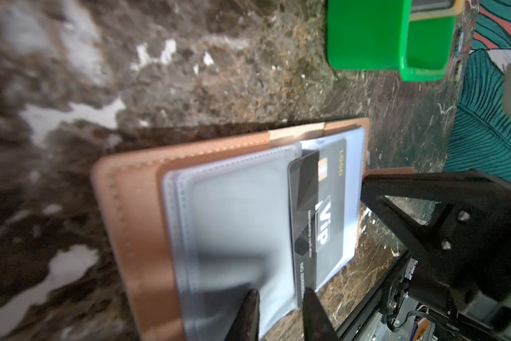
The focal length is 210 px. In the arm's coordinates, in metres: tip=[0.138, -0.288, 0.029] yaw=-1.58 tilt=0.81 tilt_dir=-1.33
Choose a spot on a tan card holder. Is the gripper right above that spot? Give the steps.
Tan card holder: pixel (128, 174)
Spot straight below the gripper: (265, 291)
Error right in the image ≈ -0.044 m
Error up in the image ≈ 0.062 m
Image right, in the arm's axes = (cos(yaw), sin(yaw)) = (cos(-1.58), sin(-1.58)) = (-0.009, -1.000)
Image up, in the arm's axes = (-sin(yaw), cos(yaw)) = (1.000, -0.009)
Move = error right × image right + error up × image up = -0.044 × (-0.009, -1.000) + 0.062 × (1.000, -0.009) = (0.062, 0.043) m
New position = tip + move = (0.138, -0.288) + (0.062, 0.043) = (0.200, -0.245) m
Distance to move = √(0.062² + 0.043²) = 0.075 m
Lined up (within 0.02 m)? 0.075 ≥ 0.02, so no
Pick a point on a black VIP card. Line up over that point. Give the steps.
Black VIP card: pixel (317, 171)
Spot straight below the gripper: (265, 291)
Error right in the image ≈ 0.039 m
Error up in the image ≈ 0.048 m
Image right, in the arm's axes = (cos(yaw), sin(yaw)) = (cos(-1.58), sin(-1.58)) = (-0.009, -1.000)
Image up, in the arm's axes = (-sin(yaw), cos(yaw)) = (1.000, -0.009)
Move = error right × image right + error up × image up = 0.039 × (-0.009, -1.000) + 0.048 × (1.000, -0.009) = (0.048, -0.039) m
New position = tip + move = (0.138, -0.288) + (0.048, -0.039) = (0.186, -0.327) m
Distance to move = √(0.048² + (-0.039)²) = 0.062 m
Lined up already (within 0.02 m)? 0.062 ≥ 0.02, so no
